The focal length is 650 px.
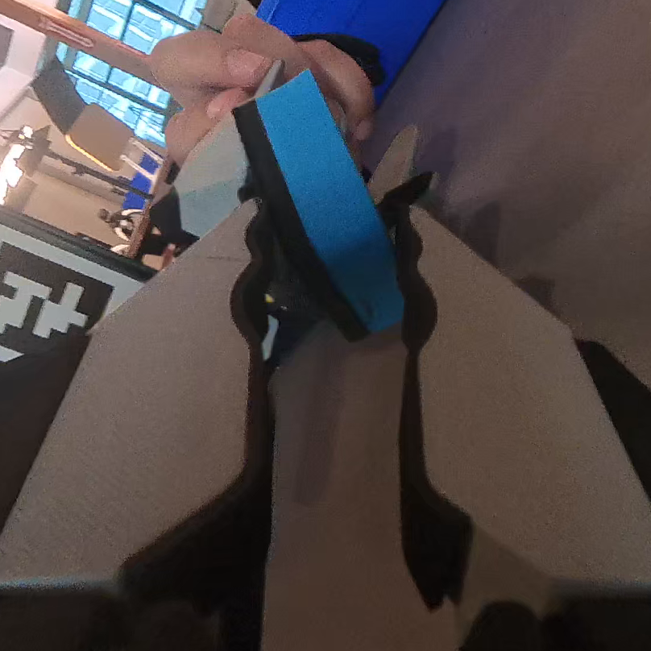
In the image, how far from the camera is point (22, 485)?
0.07m

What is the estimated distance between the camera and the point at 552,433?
0.262ft

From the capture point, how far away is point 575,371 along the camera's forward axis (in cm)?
8.8

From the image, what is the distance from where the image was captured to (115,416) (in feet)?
0.27

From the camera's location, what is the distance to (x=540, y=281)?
0.23m

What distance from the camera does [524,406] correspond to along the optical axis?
0.274 ft

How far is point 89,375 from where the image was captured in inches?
3.47

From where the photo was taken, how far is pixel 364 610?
0.26 m
